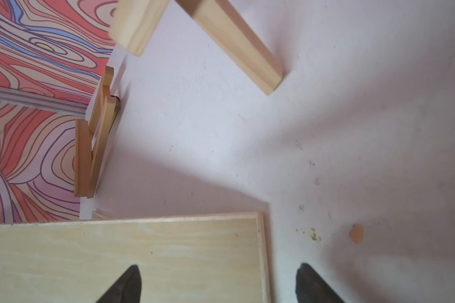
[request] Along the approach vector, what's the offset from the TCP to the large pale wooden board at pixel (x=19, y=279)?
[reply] 84mm
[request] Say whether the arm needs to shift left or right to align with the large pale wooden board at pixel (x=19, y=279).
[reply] left
